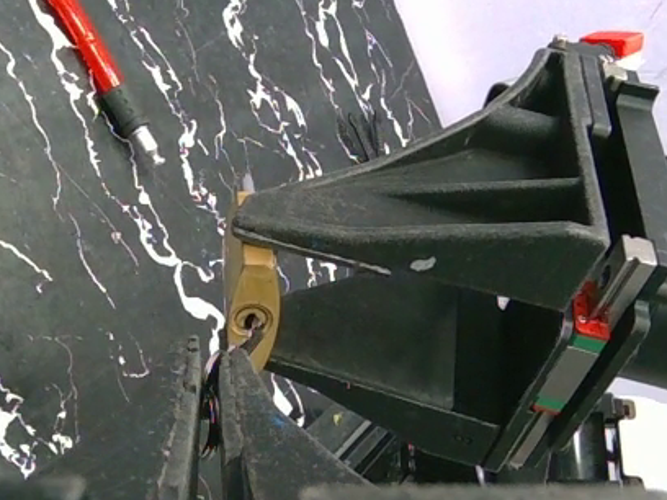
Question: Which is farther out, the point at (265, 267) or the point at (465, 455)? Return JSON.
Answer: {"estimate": "point at (465, 455)"}

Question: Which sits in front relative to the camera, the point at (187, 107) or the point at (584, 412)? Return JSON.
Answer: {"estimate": "point at (584, 412)"}

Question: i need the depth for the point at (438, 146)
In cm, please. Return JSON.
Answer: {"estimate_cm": 19.8}

